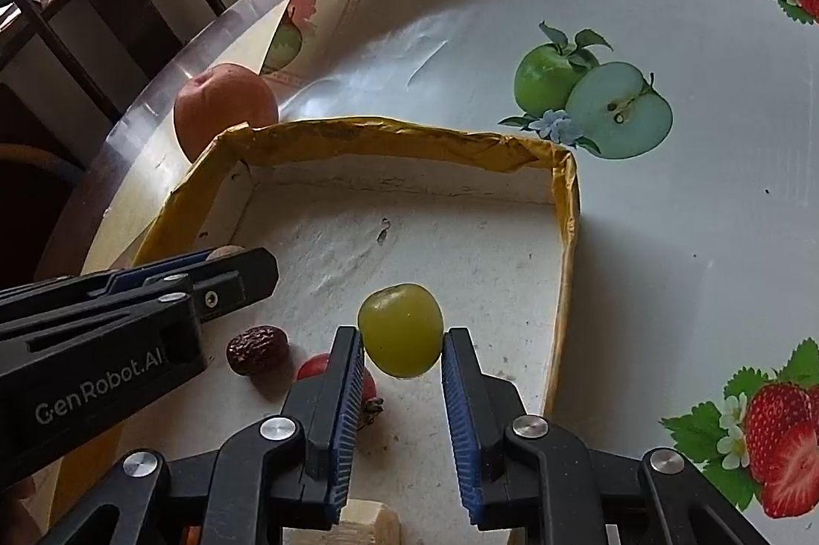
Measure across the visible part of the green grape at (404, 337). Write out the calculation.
Real size ≈ 2.6 cm
Opposite edges: (389, 287), (417, 376)
Apparent size = √((417 - 389)² + (376 - 287)²) = 93 px
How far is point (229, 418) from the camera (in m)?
0.19
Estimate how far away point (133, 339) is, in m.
0.07
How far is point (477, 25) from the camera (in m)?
0.27
